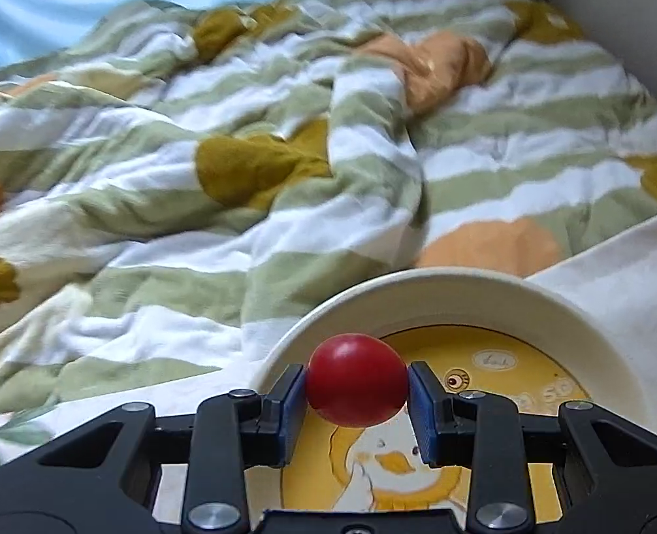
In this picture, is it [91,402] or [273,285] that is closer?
[91,402]

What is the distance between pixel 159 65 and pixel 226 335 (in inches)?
22.93

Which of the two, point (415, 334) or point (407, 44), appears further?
point (407, 44)

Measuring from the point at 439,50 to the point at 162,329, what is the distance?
602 mm

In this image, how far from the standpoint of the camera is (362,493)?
20.2cm

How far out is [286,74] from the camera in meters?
0.752

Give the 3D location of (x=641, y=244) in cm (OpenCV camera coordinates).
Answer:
(21.7, -1.6, 28.9)

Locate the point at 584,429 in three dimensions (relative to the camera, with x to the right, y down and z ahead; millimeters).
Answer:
(50, 32, 83)

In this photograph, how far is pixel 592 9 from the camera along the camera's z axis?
0.908 meters

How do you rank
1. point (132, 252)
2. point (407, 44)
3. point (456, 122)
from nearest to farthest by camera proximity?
point (132, 252) → point (456, 122) → point (407, 44)

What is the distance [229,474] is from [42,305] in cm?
53.7

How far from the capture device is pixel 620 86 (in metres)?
0.668

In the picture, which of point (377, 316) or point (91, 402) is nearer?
point (377, 316)

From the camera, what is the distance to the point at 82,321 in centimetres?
49.2

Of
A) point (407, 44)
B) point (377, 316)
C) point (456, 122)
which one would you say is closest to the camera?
point (377, 316)

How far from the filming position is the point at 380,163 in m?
0.517

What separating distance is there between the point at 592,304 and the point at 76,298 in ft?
1.693

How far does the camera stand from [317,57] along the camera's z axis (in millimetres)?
761

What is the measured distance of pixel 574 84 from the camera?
0.686 meters

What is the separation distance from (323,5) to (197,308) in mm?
709

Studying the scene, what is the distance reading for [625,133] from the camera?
62.5cm

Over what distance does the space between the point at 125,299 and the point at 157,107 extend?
0.394 m

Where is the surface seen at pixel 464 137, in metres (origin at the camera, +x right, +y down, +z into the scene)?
(0.190, -0.183, 0.653)
